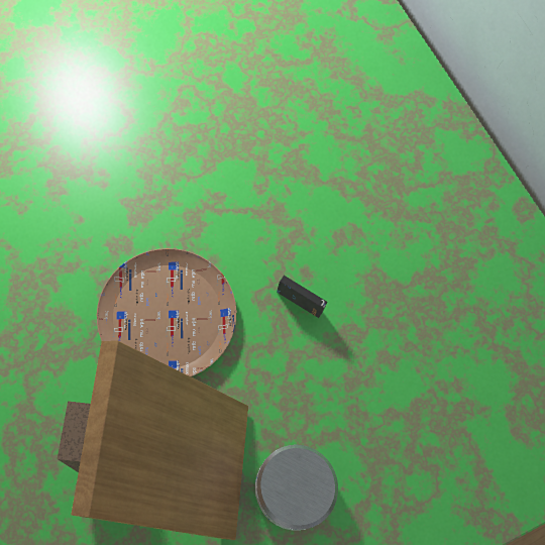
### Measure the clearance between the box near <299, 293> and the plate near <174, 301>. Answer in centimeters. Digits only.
5.2

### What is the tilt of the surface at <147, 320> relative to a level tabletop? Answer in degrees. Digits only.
0

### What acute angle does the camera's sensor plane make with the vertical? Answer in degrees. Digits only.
68

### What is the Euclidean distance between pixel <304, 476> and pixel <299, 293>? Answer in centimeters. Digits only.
20.2

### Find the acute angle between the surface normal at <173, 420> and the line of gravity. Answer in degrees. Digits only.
61

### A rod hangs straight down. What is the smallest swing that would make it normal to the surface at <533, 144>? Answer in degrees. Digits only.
90

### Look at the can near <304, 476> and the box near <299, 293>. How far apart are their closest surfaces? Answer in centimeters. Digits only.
15.3

